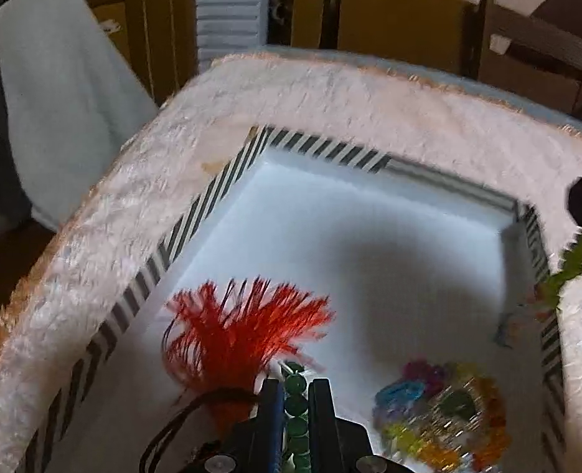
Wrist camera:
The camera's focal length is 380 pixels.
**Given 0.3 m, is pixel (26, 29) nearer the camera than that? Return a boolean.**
False

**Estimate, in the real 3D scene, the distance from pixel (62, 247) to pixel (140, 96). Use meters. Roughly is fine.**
Around 0.72 m.

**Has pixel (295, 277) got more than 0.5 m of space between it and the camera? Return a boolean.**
False

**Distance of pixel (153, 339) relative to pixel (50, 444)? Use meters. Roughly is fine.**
approx 0.08 m

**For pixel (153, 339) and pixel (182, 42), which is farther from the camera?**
Probably pixel (182, 42).

